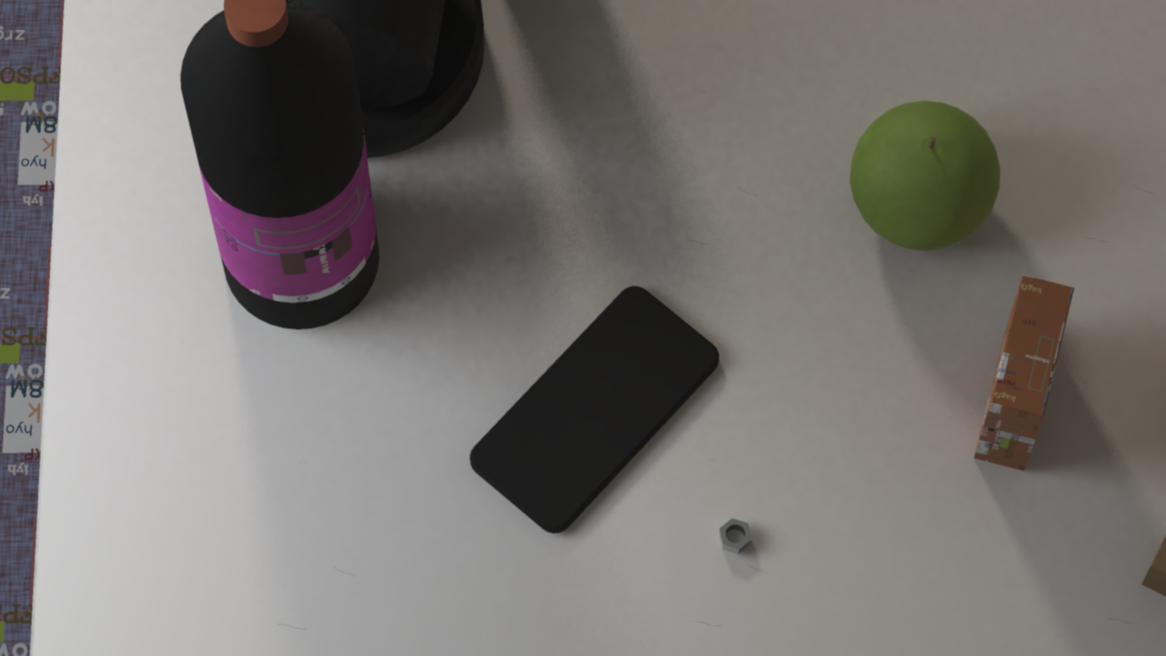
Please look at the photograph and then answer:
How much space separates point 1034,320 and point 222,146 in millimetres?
446

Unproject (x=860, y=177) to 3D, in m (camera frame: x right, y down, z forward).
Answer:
(0.153, -0.083, 1.943)

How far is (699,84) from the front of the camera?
2025 mm

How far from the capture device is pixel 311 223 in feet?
6.033

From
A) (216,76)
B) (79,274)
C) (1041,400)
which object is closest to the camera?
(216,76)

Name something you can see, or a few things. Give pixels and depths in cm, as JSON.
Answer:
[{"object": "bottle", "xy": [283, 160], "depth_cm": 176.0}, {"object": "nut", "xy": [739, 527], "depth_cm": 191.9}]

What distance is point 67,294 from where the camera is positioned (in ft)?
6.481

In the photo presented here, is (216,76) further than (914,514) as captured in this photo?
No

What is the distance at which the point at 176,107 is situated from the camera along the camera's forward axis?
201.9cm

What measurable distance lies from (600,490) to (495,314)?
4.77 inches

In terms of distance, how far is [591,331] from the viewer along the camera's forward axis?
6.427 feet

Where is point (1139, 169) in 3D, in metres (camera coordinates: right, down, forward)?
(0.317, -0.090, 2.006)

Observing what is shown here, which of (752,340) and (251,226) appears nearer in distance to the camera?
(251,226)

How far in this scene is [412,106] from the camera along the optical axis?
1.981 meters

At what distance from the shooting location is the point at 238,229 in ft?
6.079

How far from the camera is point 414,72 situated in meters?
1.915

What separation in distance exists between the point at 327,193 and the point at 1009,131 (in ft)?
1.399

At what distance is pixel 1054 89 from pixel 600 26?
264mm
